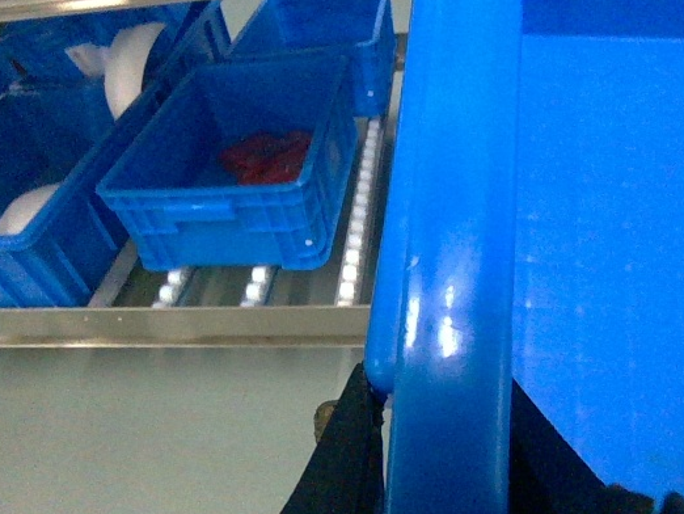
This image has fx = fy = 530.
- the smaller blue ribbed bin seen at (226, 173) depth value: 1.08 m.
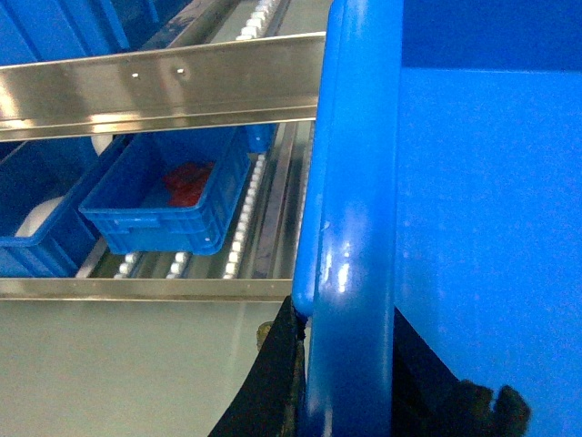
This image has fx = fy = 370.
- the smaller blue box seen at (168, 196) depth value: 1.11 m.
